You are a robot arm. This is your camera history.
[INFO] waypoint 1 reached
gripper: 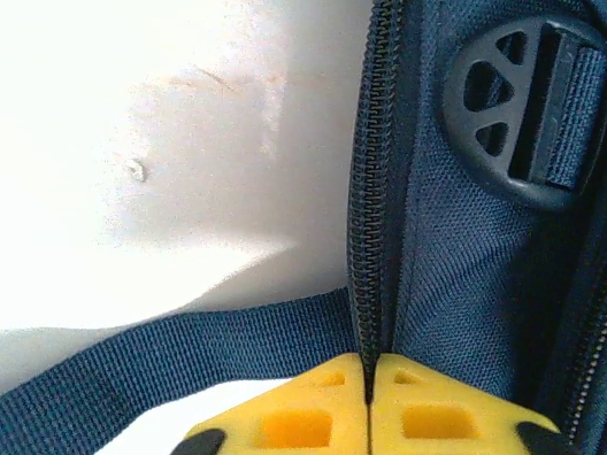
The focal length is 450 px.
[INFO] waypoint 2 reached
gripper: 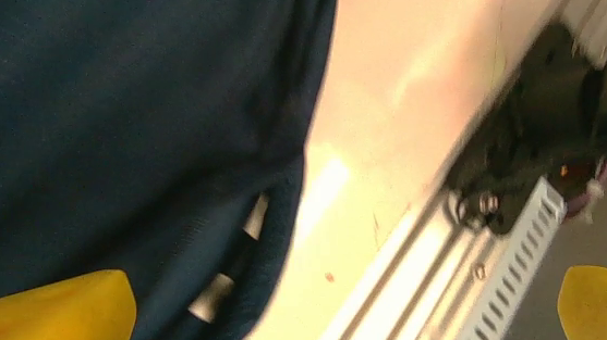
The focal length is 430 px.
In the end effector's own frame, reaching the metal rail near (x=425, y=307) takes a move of 6 cm right, 17 cm down and 14 cm forward.
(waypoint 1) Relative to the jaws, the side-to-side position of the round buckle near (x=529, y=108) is 4 cm right.
